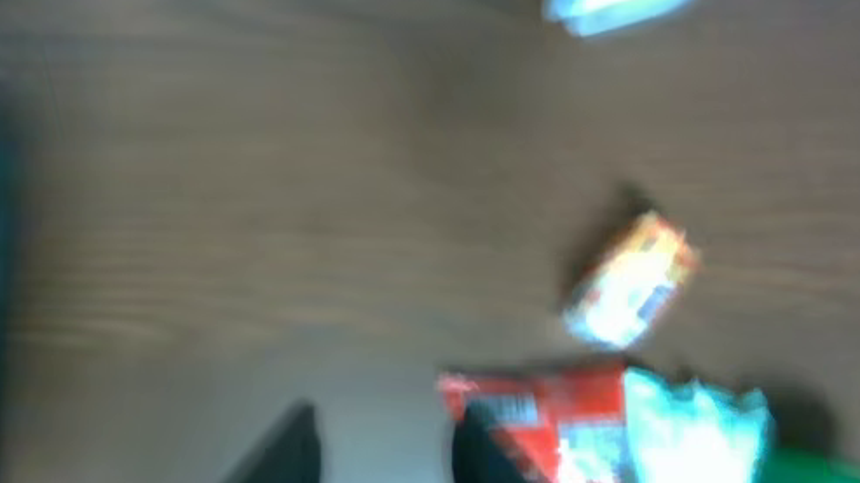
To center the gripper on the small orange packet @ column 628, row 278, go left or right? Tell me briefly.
Right, judging by the image.
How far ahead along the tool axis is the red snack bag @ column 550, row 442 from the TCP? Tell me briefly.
I'd say 16 centimetres.
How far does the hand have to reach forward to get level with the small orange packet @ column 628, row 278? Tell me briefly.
The small orange packet @ column 628, row 278 is 19 centimetres ahead.
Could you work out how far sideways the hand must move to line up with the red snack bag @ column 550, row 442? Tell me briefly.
About 9 centimetres to the right, I think.
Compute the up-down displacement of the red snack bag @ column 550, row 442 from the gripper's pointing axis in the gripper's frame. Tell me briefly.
17 centimetres down.
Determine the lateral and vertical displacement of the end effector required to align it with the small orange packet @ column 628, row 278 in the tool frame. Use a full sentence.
The gripper should go 13 centimetres to the right and 8 centimetres down.
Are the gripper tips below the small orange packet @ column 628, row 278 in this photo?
Yes.
